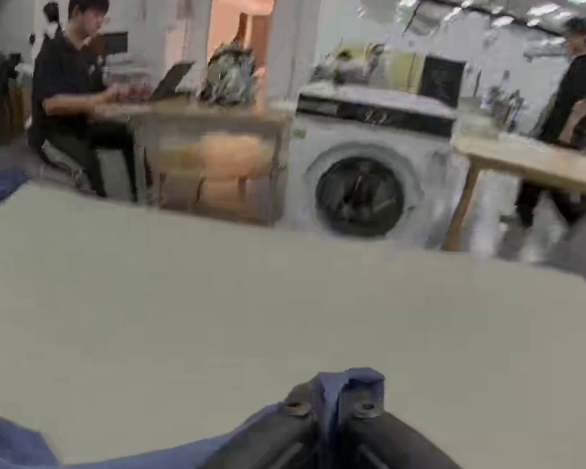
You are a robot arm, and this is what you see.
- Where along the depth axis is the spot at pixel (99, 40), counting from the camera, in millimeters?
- 4317 mm.
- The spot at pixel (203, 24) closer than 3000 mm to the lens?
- Nope.
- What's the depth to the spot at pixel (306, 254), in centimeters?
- 78.9 cm.
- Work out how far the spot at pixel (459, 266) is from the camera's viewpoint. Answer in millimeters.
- 783 mm.
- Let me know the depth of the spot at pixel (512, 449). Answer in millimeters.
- 367 mm.
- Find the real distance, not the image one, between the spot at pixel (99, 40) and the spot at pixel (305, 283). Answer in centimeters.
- 548.8 cm.
